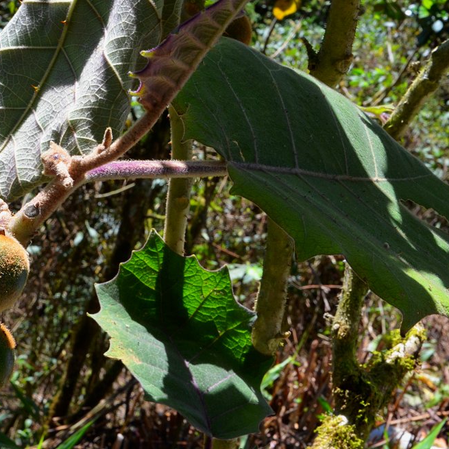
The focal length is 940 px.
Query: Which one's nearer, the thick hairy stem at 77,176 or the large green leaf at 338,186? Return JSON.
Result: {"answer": "thick hairy stem"}
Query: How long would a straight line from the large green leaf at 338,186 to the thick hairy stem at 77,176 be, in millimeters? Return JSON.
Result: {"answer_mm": 219}
